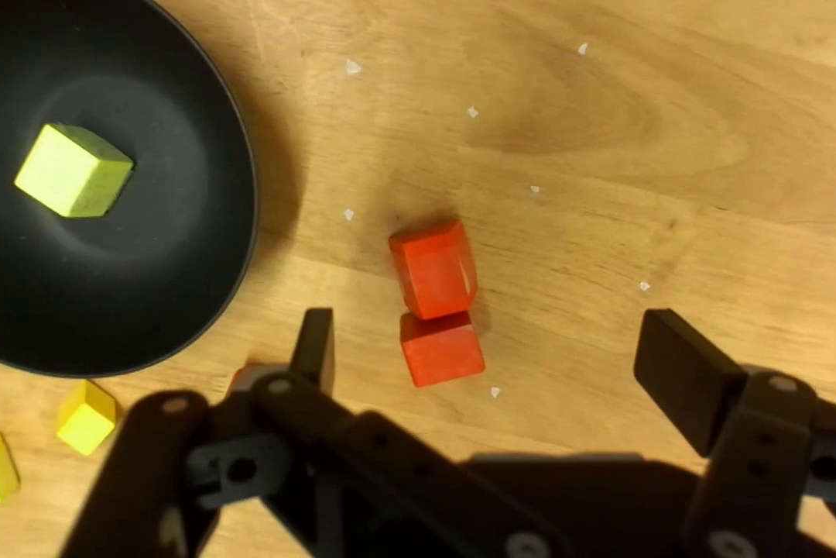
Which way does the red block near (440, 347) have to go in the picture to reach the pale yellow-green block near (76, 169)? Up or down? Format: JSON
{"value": "up"}
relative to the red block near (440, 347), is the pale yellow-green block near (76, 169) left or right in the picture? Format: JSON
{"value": "left"}
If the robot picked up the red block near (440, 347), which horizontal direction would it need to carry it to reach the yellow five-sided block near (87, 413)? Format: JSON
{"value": "left"}
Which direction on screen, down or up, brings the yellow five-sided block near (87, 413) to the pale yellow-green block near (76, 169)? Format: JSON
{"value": "up"}
